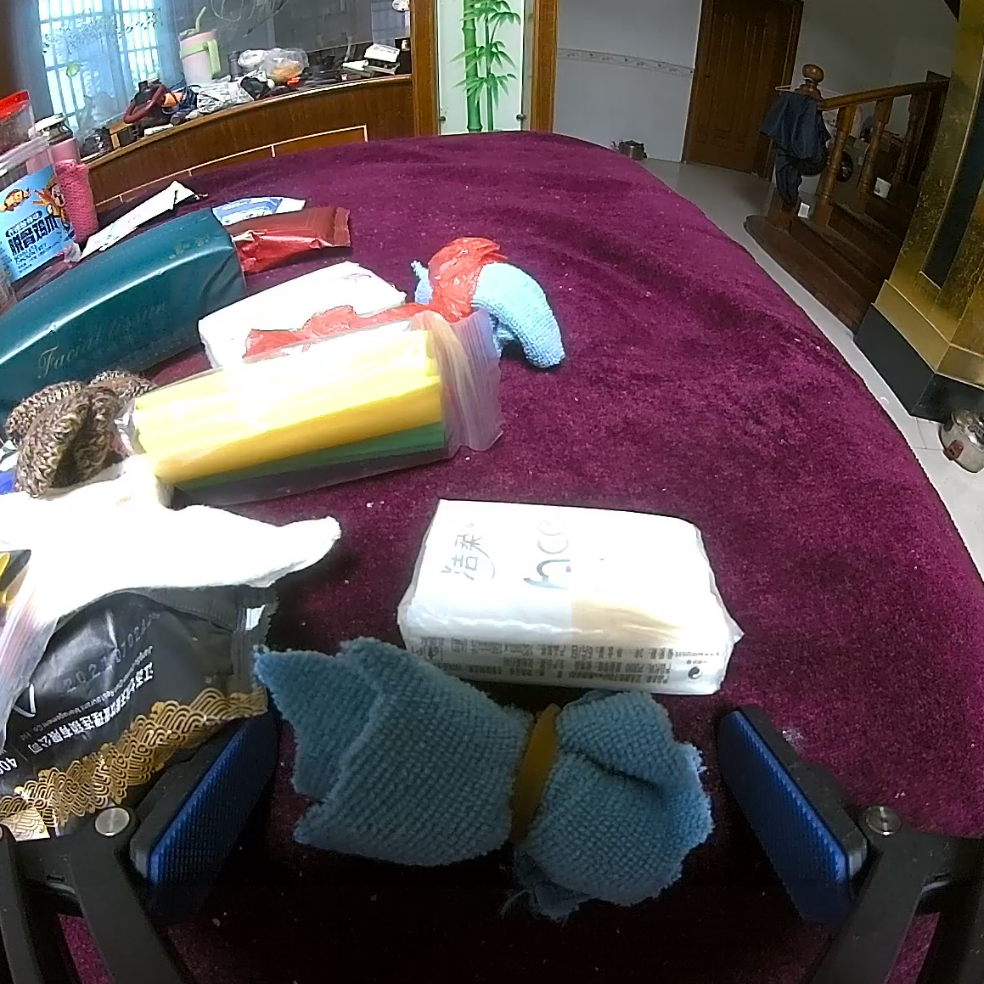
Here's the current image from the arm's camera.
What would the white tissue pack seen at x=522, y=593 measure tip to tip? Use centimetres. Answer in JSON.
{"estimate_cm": 6.5}
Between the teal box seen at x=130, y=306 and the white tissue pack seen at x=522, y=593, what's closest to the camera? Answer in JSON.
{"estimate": "white tissue pack"}
